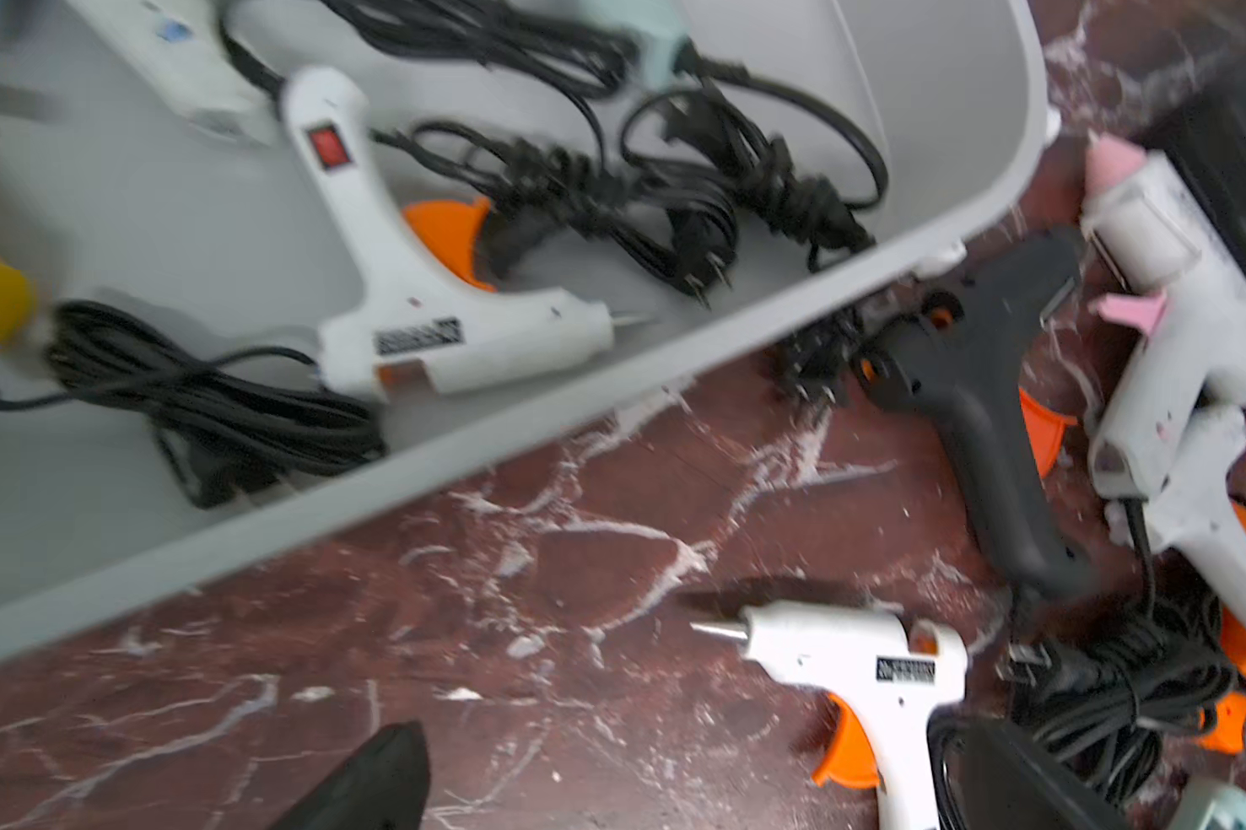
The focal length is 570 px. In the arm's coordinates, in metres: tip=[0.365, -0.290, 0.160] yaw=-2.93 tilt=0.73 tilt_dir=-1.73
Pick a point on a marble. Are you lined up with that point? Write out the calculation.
Marble: pixel (495, 617)
Spot straight below the gripper: (587, 626)
Gap right in the picture ≈ -0.035 m
Gap up in the picture ≈ 0.004 m
Picture right, in the arm's axes = (cos(yaw), sin(yaw)) = (cos(-2.93), sin(-2.93)) = (-0.978, -0.210)
Picture up, in the arm's axes = (-sin(yaw), cos(yaw)) = (0.210, -0.978)
Move = gap right × picture right + gap up × picture up = -0.035 × (-0.978, -0.210) + 0.004 × (0.210, -0.978) = (0.035, 0.003) m
Goal = tip + move = (0.365, -0.290) + (0.035, 0.003) = (0.400, -0.287) m
Distance to move = √(0.035² + 0.003²) = 0.035 m
Lined up (within 0.02 m)? 0.035 ≥ 0.02, so no
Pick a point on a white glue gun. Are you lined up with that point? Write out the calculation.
White glue gun: pixel (889, 672)
Spot straight below the gripper: (587, 626)
Gap right in the picture ≈ 0.123 m
Gap up in the picture ≈ -0.020 m
Picture right, in the arm's axes = (cos(yaw), sin(yaw)) = (cos(-2.93), sin(-2.93)) = (-0.978, -0.210)
Picture up, in the arm's axes = (-sin(yaw), cos(yaw)) = (0.210, -0.978)
Move = gap right × picture right + gap up × picture up = 0.123 × (-0.978, -0.210) + (-0.020) × (0.210, -0.978) = (-0.124, -0.006) m
Goal = tip + move = (0.365, -0.290) + (-0.124, -0.006) = (0.241, -0.296) m
Distance to move = √((-0.124)² + (-0.006)²) = 0.124 m
Lined up (within 0.02 m)? 0.124 ≥ 0.02, so no
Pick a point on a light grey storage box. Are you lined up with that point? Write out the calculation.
Light grey storage box: pixel (45, 528)
Spot straight below the gripper: (587, 626)
Gap right in the picture ≈ -0.176 m
Gap up in the picture ≈ 0.036 m
Picture right, in the arm's axes = (cos(yaw), sin(yaw)) = (cos(-2.93), sin(-2.93)) = (-0.978, -0.210)
Picture up, in the arm's axes = (-sin(yaw), cos(yaw)) = (0.210, -0.978)
Move = gap right × picture right + gap up × picture up = -0.176 × (-0.978, -0.210) + 0.036 × (0.210, -0.978) = (0.180, 0.002) m
Goal = tip + move = (0.365, -0.290) + (0.180, 0.002) = (0.545, -0.288) m
Distance to move = √(0.180² + 0.002²) = 0.180 m
Lined up (within 0.02 m)? 0.180 ≥ 0.02, so no
